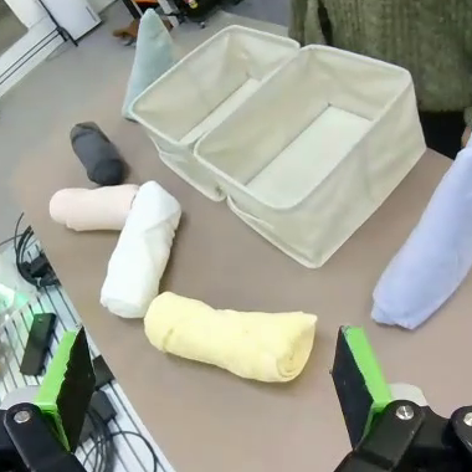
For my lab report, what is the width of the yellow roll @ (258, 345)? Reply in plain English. The real width of the yellow roll @ (258, 345) is roughly 73 mm.
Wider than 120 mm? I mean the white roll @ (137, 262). No.
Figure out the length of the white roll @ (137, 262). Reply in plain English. The real-world length of the white roll @ (137, 262) comes to approximately 220 mm.
